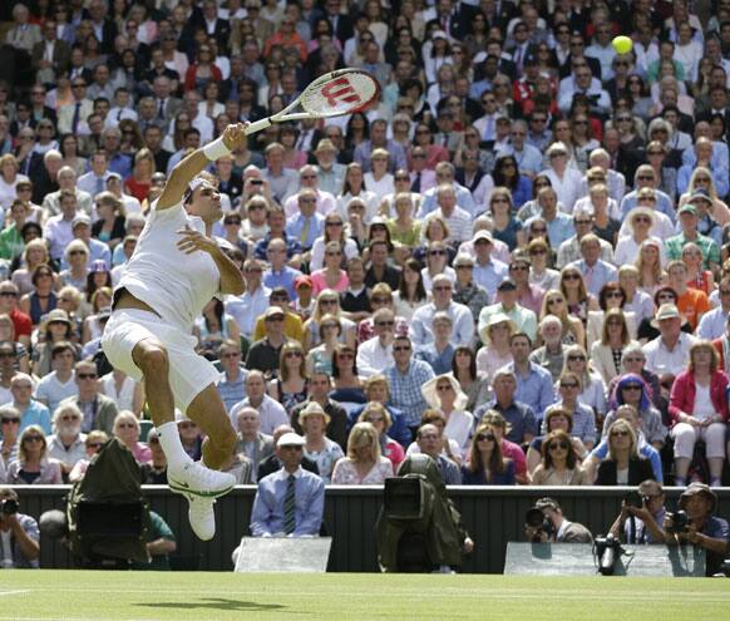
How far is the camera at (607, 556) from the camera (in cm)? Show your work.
Edge pixels: (608, 535), (608, 576)
Real size ≈ 27.1 cm
Size in the image = 576 - 535 = 41 px
Focal length ≈ 1800 px
Distance = focal length · real size / size in the image = 1800 · 27.1 / 41 = 1189.8 cm
